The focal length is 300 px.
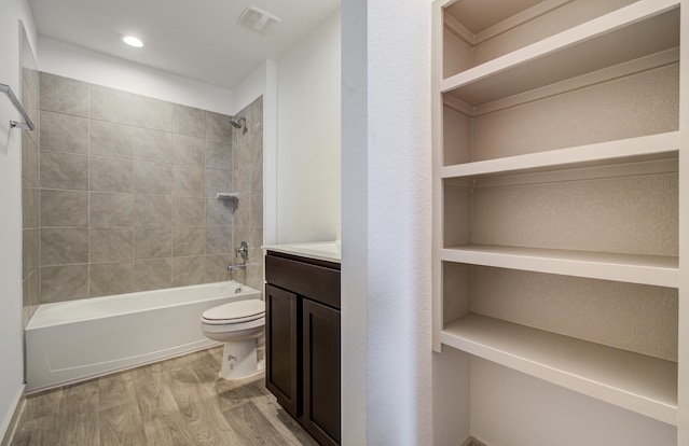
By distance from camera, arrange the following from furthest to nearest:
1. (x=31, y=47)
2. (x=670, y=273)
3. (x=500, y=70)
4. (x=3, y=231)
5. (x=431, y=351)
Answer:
(x=31, y=47) > (x=3, y=231) > (x=431, y=351) > (x=500, y=70) > (x=670, y=273)

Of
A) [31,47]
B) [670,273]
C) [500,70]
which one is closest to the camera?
[670,273]

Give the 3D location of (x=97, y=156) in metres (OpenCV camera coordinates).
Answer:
(-2.15, -0.58, 2.58)

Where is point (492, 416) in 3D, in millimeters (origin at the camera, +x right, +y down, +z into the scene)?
(625, 818, 1259)

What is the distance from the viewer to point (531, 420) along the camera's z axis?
3.77ft

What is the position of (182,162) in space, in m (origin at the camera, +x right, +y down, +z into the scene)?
(-1.64, -0.62, 3.00)

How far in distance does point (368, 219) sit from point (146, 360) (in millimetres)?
2431

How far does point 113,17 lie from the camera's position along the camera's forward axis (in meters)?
2.10

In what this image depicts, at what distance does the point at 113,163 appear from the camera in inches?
105

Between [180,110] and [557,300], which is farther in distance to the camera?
[180,110]

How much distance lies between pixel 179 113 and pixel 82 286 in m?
1.78

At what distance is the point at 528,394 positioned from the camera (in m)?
1.15

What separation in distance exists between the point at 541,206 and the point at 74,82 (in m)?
3.46

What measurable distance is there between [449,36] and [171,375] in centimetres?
265

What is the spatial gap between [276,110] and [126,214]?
1.67 m

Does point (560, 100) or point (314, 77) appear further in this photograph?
point (314, 77)

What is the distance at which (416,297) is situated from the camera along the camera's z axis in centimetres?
103

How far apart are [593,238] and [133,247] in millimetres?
3302

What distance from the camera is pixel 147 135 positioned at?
9.19 ft

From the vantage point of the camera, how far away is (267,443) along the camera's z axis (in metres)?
1.47

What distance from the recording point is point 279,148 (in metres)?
2.66

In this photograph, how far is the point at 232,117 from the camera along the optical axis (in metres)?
3.28

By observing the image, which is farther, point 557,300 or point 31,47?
point 31,47
